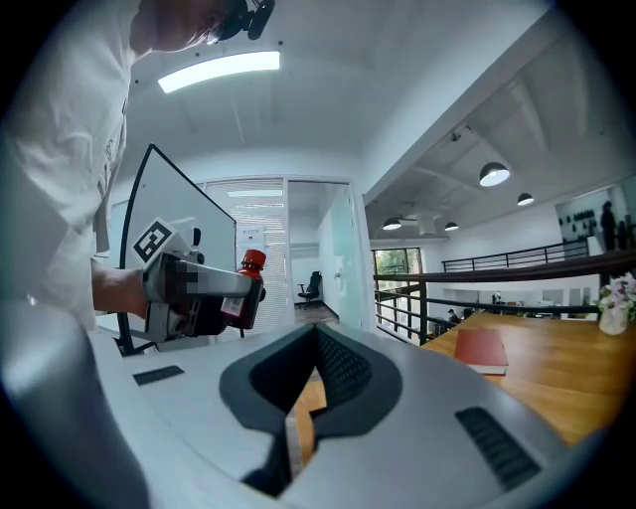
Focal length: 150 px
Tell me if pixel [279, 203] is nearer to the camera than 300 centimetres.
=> yes
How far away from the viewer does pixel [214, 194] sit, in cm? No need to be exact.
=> 170
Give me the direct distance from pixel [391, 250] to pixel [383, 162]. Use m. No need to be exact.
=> 5.33
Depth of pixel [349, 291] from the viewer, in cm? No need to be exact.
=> 228
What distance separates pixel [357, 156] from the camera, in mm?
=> 2178
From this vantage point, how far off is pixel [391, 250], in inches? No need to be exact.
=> 246
